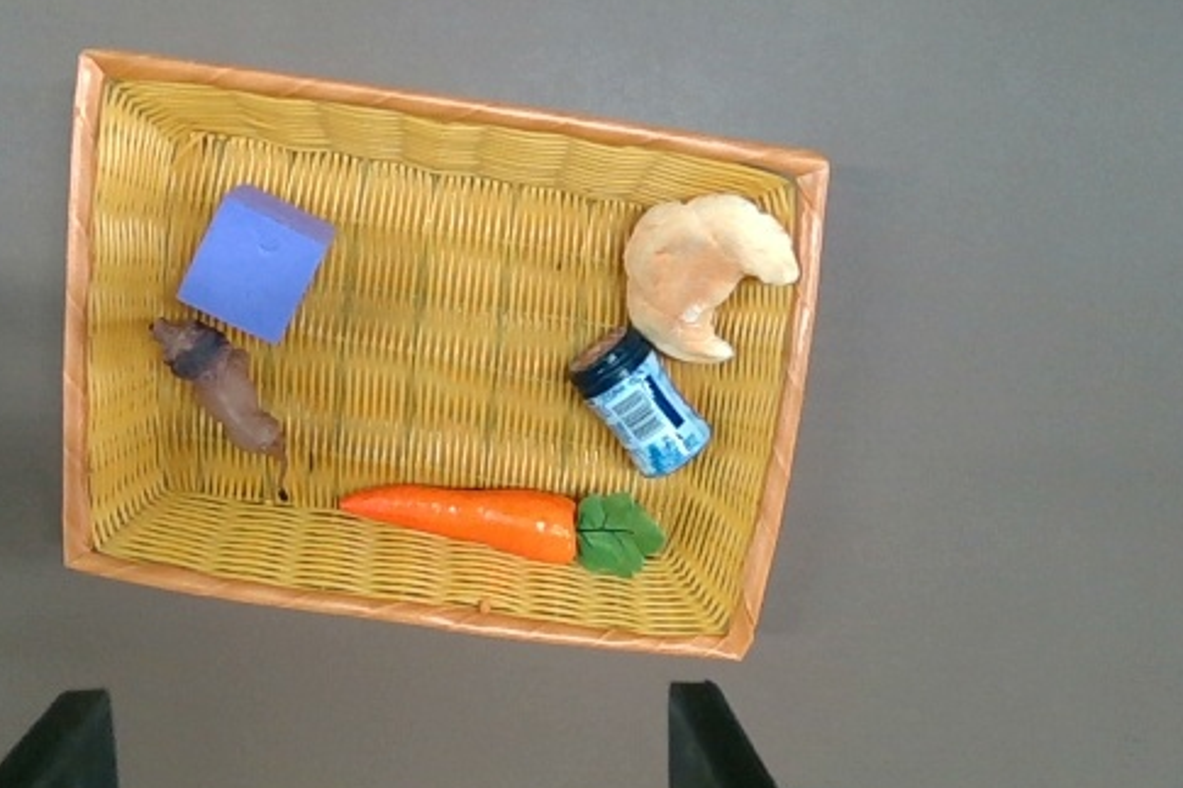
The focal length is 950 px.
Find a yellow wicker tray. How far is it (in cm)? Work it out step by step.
Position in the image: (481, 215)
Edges: (67, 310), (799, 414)
Size in the image = sqrt((799 - 67)**2 + (414 - 310)**2) = 739 px
True size ~ 39.3 cm
Distance from the camera = focal length * true size / size in the image = 950 * 39.3 / 739 = 50.5 cm
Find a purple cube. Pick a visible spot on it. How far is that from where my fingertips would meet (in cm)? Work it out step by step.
Where the fingertips would meet: pixel (394, 699), depth ~ 16.4 cm
Purple cube: pixel (264, 247), depth ~ 49.3 cm
Ahead = object depth - fingertip depth = 49.3 - 16.4 = 32.9 cm
Right of the fingertips ~ -9.0 cm
Down from the fingertips ~ -11.6 cm
Distance = sqrt(ahead**2 + right**2 + down**2) = sqrt(32.9**2 + (-9.0)**2 + (-11.6)**2) = 36.0 cm
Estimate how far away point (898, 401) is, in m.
0.57
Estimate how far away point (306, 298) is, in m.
0.56
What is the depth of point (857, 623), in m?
0.59
